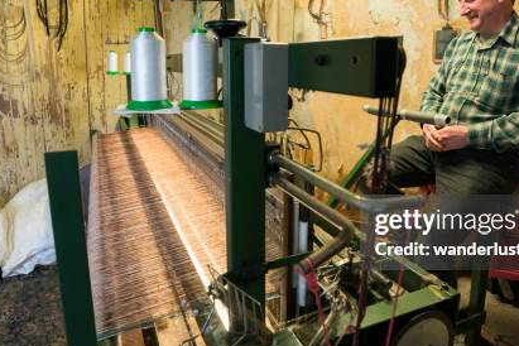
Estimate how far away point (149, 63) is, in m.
0.89
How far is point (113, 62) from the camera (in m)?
2.44
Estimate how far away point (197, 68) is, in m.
0.88
